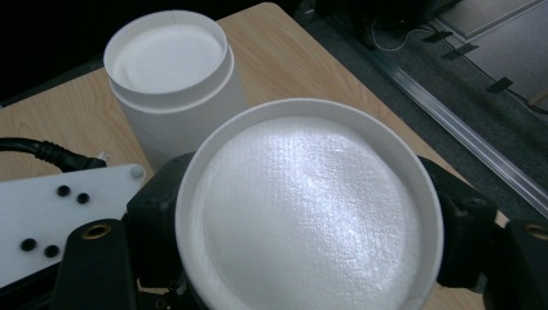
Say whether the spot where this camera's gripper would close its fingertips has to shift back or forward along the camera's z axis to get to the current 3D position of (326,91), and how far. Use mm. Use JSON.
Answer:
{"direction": "forward", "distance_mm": 330}

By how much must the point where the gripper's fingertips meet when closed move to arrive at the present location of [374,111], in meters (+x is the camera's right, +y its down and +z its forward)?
(0.143, -0.071, 0.311)

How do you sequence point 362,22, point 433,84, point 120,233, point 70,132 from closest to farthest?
point 120,233 → point 70,132 → point 433,84 → point 362,22

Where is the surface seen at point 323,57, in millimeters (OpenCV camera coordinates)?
(86, -166, 480)

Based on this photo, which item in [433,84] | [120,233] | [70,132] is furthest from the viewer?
[433,84]

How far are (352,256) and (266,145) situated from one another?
3.7cm

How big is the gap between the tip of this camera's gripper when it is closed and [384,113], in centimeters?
35.5

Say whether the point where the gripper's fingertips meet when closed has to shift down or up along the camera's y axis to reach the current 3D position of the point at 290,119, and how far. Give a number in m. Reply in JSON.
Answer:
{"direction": "up", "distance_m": 0.017}

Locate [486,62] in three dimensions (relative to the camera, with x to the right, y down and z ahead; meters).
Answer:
(1.038, -0.448, 1.356)

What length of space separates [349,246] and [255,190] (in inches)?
1.10

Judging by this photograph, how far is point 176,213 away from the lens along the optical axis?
0.070m

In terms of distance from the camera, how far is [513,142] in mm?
1142

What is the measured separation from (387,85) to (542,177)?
0.686 m

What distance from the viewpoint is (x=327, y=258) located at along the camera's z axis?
0.227 ft

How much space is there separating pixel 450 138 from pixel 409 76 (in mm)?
347

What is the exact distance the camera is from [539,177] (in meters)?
1.067

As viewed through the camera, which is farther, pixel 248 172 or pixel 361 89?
pixel 361 89

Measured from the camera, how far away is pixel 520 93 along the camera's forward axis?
1.261 m

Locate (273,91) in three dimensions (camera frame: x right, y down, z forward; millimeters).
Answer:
(0, -100, 442)

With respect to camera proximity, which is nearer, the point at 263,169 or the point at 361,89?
the point at 263,169

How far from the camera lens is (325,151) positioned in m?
0.081

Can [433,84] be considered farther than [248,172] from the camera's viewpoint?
Yes

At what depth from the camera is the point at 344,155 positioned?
8.0cm

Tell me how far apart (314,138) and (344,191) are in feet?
0.057

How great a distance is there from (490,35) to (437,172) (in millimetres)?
1845

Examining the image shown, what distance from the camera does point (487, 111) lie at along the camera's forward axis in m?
1.217

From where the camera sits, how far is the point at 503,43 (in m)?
1.419
